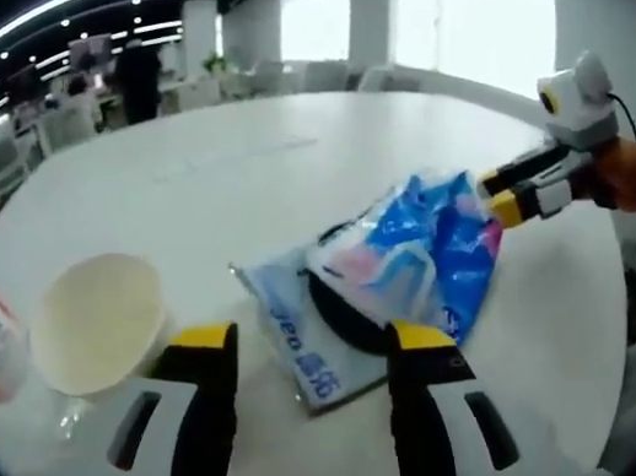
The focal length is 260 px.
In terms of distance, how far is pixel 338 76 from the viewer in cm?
226.1

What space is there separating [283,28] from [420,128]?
14.241 feet

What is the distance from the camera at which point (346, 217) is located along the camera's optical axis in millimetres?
264

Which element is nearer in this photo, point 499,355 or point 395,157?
point 499,355

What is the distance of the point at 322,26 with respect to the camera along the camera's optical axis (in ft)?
9.010

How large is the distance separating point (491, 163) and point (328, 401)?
51.8 centimetres

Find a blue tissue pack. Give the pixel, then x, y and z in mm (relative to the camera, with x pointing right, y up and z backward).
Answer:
(416, 259), at (56, -13, -141)

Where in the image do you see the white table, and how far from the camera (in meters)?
(215,167), 0.363 meters

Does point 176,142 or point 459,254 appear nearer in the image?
point 459,254

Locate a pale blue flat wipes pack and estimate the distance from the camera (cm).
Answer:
[296, 342], 14.0 cm

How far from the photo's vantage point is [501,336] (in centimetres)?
14.7

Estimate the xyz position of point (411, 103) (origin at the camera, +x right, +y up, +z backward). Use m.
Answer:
(0.416, 0.575, -0.973)

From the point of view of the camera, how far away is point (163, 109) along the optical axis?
235.8cm

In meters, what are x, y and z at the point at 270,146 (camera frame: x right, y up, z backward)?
(-0.083, 0.161, -0.436)

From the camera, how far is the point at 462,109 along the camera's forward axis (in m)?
1.035

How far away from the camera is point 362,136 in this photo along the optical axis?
0.497m

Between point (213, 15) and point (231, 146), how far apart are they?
5920 mm

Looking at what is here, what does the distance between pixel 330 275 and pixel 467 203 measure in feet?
0.392

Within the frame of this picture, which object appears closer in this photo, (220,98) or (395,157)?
(395,157)

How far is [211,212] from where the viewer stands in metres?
0.264

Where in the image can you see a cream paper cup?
[97, 325]
